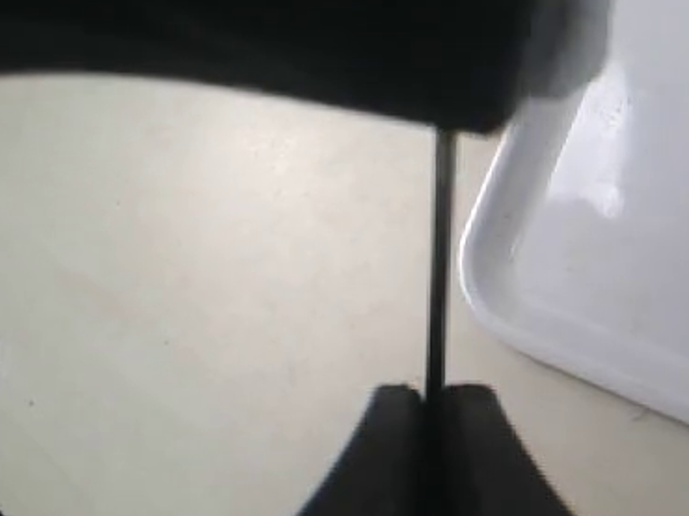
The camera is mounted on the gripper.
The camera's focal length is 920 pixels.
**Tell me the distance from the viewpoint to the surface at <73, 362>.**
0.416 m

**So how far away from us is the surface at <481, 401> in this picture?**
0.110 m

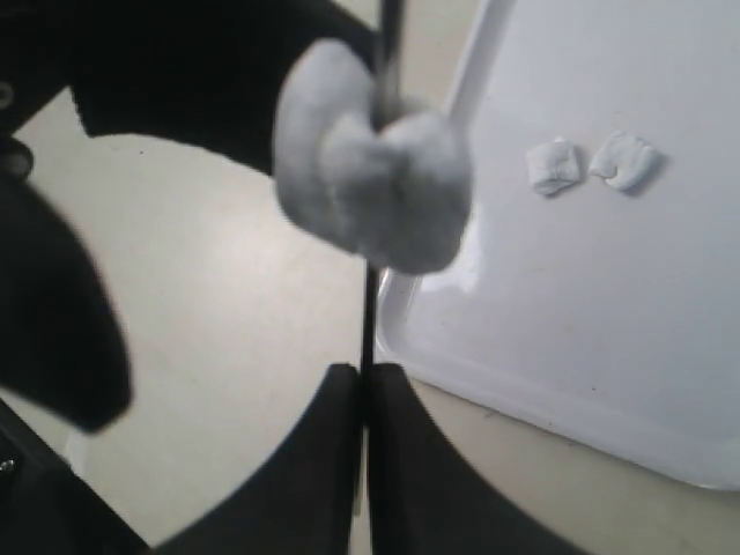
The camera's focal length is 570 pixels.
**Tell me the distance from the viewpoint to the surface at <560, 519>.**
0.254 m

**So how far away from us is the surface at <445, 517> in this picture?**
0.066 m

